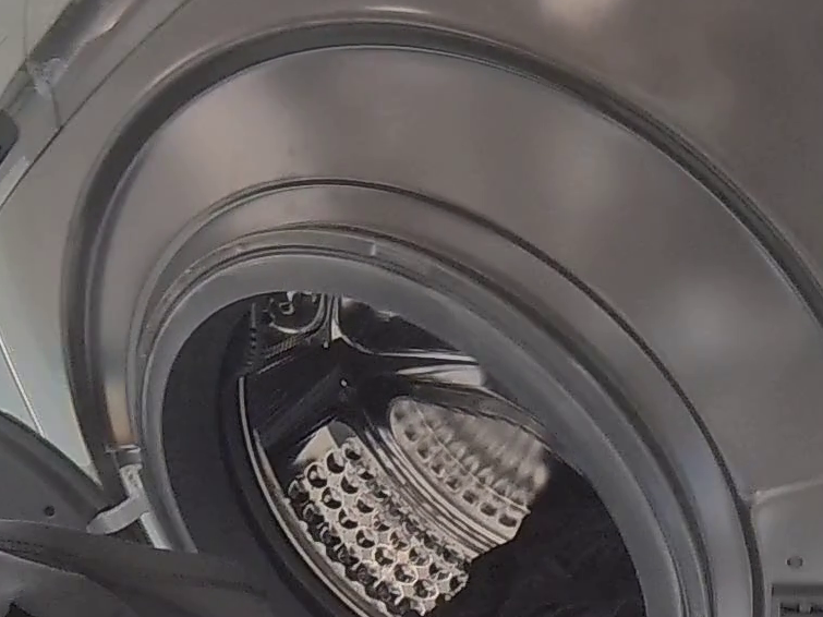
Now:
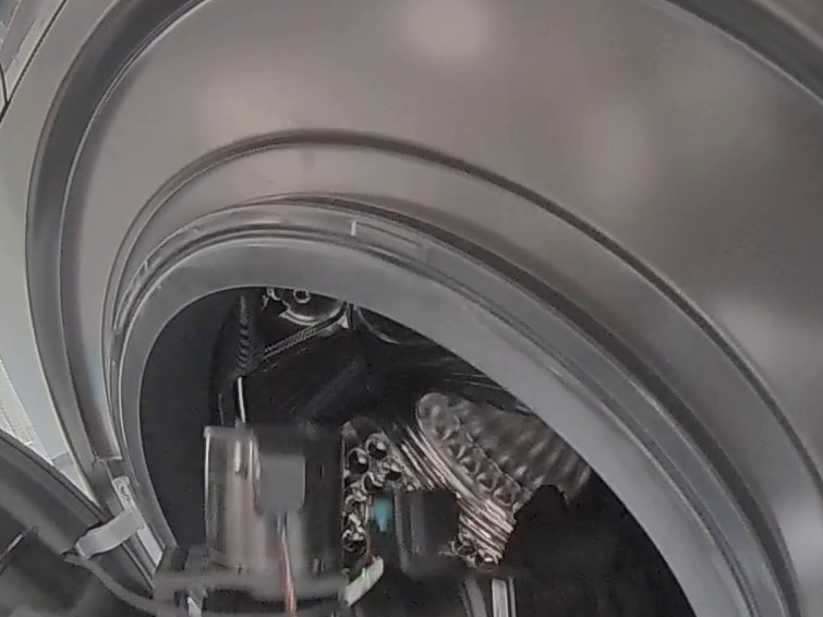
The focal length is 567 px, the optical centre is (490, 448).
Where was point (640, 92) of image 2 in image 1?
[566, 164]
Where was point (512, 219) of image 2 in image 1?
[482, 246]
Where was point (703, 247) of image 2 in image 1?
[609, 265]
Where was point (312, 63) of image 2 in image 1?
[339, 129]
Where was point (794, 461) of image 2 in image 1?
[680, 411]
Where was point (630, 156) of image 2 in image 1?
[560, 205]
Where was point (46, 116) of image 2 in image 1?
[96, 145]
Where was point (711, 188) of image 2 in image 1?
[612, 226]
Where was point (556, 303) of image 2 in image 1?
[512, 304]
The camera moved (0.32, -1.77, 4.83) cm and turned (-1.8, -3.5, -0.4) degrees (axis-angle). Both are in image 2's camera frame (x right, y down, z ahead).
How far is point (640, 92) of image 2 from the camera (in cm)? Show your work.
Same point in image 1: (566, 164)
Lens distortion: too large to triangulate
Depth by eye ≈ 8.1 cm
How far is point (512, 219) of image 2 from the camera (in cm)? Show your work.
Same point in image 1: (482, 246)
Lens distortion: too large to triangulate
Depth by eye ≈ 10.8 cm
